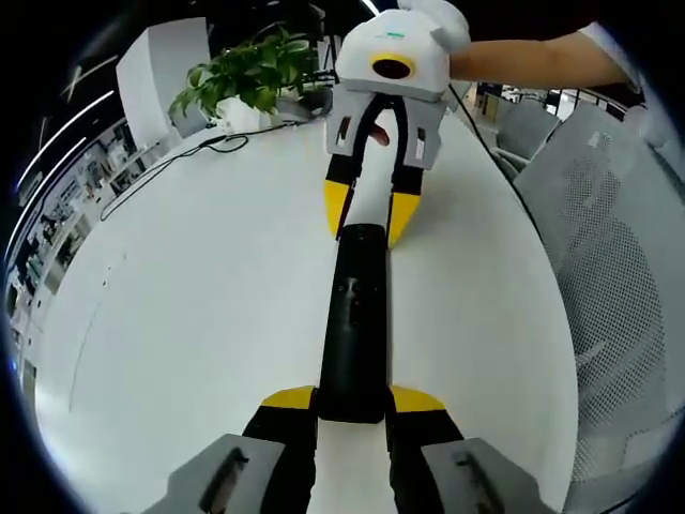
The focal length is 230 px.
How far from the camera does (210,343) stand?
0.144 metres

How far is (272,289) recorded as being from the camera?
0.172m

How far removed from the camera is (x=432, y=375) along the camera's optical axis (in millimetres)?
127

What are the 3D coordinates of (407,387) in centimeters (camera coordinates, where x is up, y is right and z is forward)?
(-7.1, 3.3, 12.4)

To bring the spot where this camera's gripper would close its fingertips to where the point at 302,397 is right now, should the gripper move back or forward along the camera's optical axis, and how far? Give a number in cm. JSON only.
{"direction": "back", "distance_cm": 3.8}

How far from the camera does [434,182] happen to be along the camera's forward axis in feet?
0.843

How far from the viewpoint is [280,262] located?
0.618ft

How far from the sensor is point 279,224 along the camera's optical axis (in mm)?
220

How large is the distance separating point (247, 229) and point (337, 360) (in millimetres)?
174

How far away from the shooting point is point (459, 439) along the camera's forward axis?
0.052 m

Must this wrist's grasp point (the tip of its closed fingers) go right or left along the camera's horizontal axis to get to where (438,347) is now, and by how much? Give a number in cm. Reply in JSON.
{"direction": "right", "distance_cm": 5.8}

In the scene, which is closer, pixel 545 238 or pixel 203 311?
pixel 203 311

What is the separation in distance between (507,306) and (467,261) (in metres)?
0.053

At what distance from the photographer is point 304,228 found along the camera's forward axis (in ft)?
0.700

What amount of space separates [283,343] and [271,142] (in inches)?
16.56

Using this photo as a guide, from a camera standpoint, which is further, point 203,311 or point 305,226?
point 305,226

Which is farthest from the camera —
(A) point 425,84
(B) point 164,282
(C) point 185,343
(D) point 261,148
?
(D) point 261,148

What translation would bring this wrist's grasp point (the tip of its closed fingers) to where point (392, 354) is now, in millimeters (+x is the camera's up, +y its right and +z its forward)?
(-3, 27, 14)

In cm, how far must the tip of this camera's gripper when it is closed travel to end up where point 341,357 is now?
0.9

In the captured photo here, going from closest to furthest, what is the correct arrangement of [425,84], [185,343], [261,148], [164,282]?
[425,84], [185,343], [164,282], [261,148]

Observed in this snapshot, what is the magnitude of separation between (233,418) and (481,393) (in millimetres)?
164

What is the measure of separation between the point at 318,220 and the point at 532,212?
26.1cm

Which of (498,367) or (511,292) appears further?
(511,292)

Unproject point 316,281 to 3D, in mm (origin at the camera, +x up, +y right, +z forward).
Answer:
(-7, -30, 175)

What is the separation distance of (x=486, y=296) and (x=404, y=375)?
9.2 cm

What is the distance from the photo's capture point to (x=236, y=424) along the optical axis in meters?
0.109

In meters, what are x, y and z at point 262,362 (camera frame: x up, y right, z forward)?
(-0.062, -0.063, 0.137)
